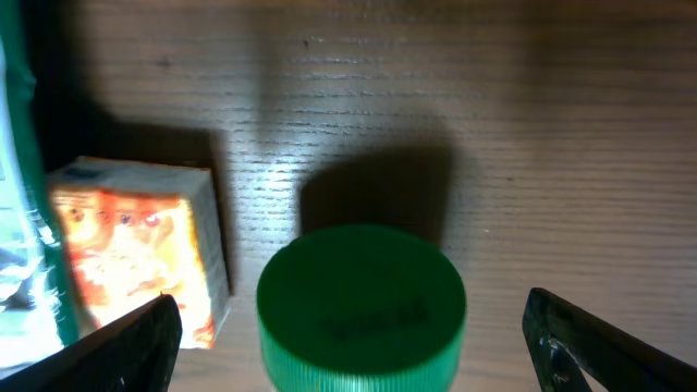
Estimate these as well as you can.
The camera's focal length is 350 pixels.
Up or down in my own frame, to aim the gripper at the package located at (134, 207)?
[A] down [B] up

B

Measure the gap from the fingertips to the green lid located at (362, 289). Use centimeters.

1.7 centimeters

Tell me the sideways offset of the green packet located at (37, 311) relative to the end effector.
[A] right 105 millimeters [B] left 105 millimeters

B

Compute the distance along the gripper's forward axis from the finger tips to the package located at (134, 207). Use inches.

1.0 inches

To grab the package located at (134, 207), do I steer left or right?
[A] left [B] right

A

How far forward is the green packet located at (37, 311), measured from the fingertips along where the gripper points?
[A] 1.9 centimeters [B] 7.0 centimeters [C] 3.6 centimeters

A

